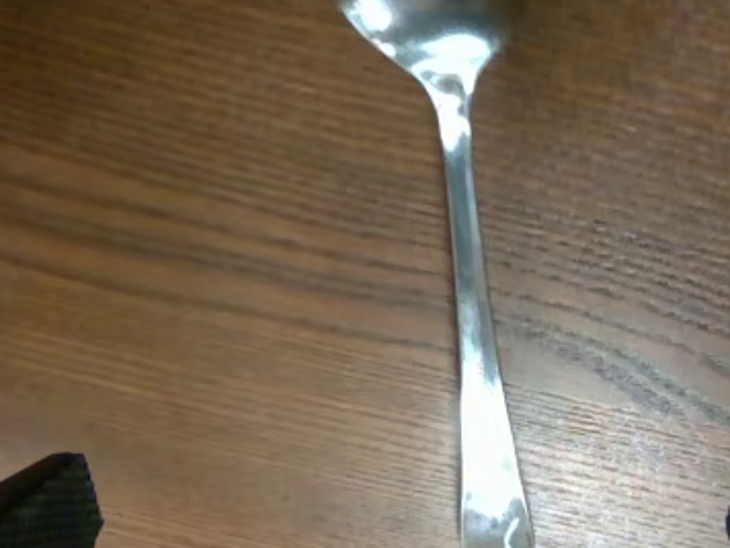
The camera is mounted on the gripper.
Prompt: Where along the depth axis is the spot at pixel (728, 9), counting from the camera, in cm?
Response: 12.2 centimetres

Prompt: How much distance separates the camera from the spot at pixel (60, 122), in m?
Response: 0.148 metres

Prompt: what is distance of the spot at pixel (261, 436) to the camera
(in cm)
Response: 17.3 centimetres

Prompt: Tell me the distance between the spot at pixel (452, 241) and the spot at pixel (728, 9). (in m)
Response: 0.072 metres

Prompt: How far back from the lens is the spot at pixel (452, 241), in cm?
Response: 14.7 centimetres

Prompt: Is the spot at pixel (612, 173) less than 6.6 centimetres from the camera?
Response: no

